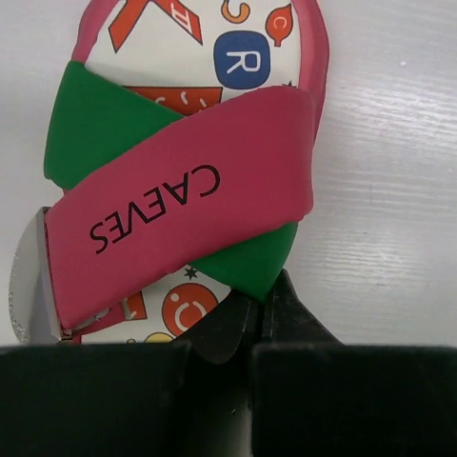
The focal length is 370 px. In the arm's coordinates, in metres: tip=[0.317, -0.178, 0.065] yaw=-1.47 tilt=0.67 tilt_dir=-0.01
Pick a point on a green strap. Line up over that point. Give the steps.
Green strap: pixel (93, 133)
Where the gripper would land: (262, 242)
Error right in the picture ~ -0.061 m
Error up in the picture ~ 0.054 m
Picture right, in the arm's axes = (cos(yaw), sin(yaw)) = (cos(-1.47), sin(-1.47)) = (0.101, -0.995)
Picture up, in the arm's axes = (-sin(yaw), cos(yaw)) = (0.995, 0.101)
Move = error right * picture right + error up * picture up = -0.061 * (0.101, -0.995) + 0.054 * (0.995, 0.101) = (0.048, 0.066) m
New position = tip + move = (0.317, -0.178) + (0.048, 0.066) = (0.365, -0.112) m
Distance to move = sqrt(0.048**2 + 0.066**2) = 0.082 m
Lined up to begin with (within 0.02 m)? 0.082 >= 0.02, so no
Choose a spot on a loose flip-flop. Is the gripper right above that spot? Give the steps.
Loose flip-flop: pixel (180, 204)
Where the gripper would land: (262, 242)
Error right in the picture ~ -0.028 m
Error up in the picture ~ 0.033 m
Picture right, in the arm's axes = (cos(yaw), sin(yaw)) = (cos(-1.47), sin(-1.47)) = (0.101, -0.995)
Picture up, in the arm's axes = (-sin(yaw), cos(yaw)) = (0.995, 0.101)
Move = error right * picture right + error up * picture up = -0.028 * (0.101, -0.995) + 0.033 * (0.995, 0.101) = (0.030, 0.031) m
New position = tip + move = (0.317, -0.178) + (0.030, 0.031) = (0.347, -0.147) m
Distance to move = sqrt(0.030**2 + 0.031**2) = 0.043 m
Lined up (within 0.02 m)? 0.043 >= 0.02, so no
